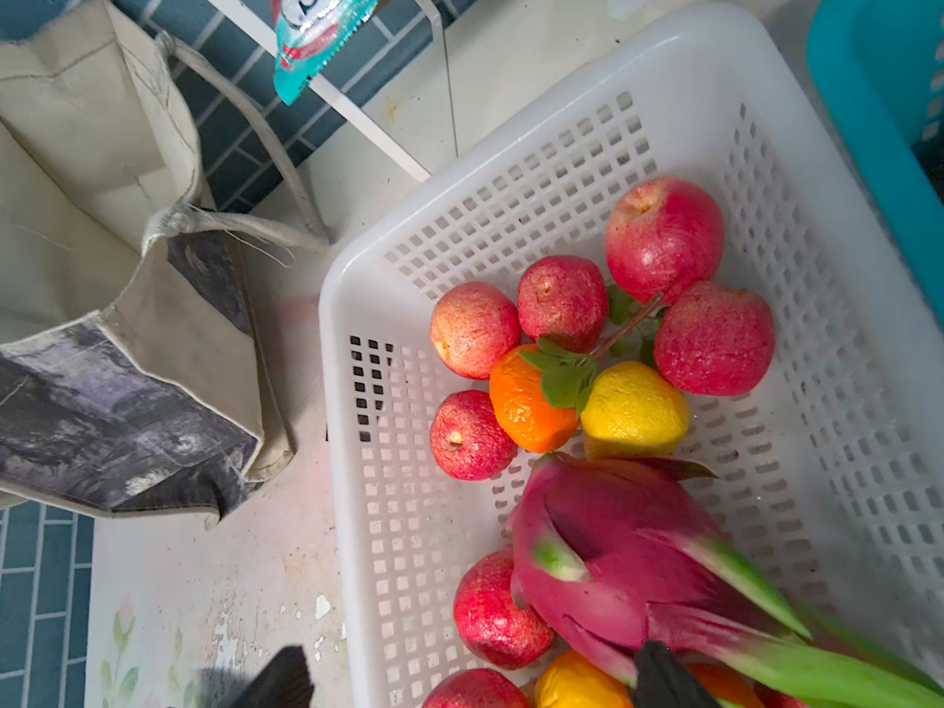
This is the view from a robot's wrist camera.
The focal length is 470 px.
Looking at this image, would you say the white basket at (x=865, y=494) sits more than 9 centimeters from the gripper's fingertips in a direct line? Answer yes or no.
Yes
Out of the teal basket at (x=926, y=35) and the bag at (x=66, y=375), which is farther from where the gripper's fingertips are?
The bag
